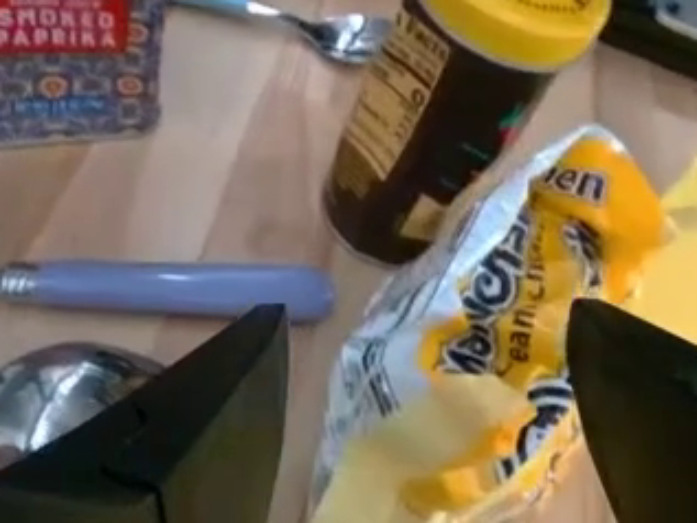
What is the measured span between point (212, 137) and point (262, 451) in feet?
0.578

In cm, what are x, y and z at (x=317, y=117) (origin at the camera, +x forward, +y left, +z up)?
(27.0, 1.1, 5.4)

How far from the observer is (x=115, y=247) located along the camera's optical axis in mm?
218

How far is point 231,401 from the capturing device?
0.254ft

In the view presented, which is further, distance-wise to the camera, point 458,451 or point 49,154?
point 49,154

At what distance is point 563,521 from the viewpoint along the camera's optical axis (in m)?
0.211

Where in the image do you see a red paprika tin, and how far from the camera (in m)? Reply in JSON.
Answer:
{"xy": [34, 7], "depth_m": 0.189}

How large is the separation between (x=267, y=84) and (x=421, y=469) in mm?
186

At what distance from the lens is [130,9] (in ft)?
0.651

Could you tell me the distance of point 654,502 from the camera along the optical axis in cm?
8.2

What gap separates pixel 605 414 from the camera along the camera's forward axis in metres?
0.093

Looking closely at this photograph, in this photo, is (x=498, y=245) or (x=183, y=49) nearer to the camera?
(x=498, y=245)

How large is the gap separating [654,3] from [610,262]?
0.752 feet

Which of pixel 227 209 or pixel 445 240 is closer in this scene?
pixel 445 240

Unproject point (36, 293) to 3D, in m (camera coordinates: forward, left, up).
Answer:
(0.198, 0.084, -0.008)

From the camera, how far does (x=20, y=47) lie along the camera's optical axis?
0.200m

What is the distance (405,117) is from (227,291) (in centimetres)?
7.2

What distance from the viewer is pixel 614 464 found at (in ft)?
0.300
